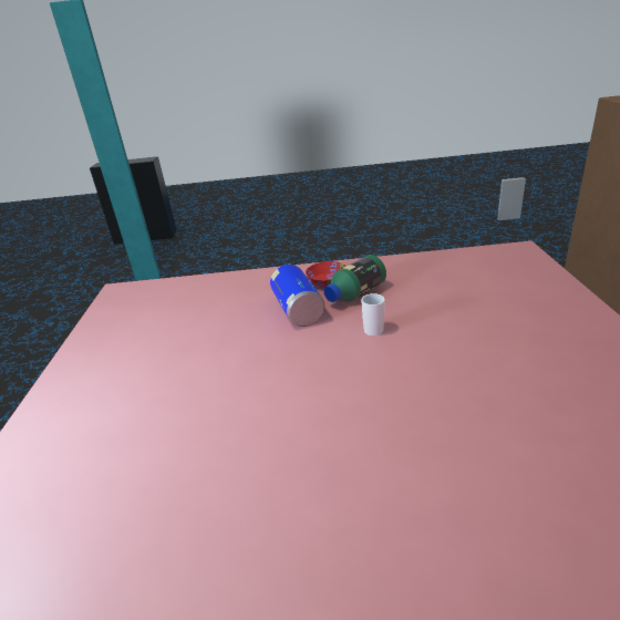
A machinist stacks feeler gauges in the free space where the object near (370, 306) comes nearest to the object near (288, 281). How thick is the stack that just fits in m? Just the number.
0.068
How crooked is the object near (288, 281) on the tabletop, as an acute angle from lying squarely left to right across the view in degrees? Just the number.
72
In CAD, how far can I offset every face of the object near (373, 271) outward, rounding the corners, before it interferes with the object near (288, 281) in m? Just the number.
0.014
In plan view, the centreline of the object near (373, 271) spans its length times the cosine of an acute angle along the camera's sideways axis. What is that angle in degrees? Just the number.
44
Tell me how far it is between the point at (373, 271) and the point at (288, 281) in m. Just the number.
0.158
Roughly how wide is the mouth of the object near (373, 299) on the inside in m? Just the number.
0.032
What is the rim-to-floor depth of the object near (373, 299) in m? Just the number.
0.053
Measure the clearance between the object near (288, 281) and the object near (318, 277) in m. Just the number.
0.013
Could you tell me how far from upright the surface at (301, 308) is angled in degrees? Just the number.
0
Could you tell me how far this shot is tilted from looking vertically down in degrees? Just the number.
59
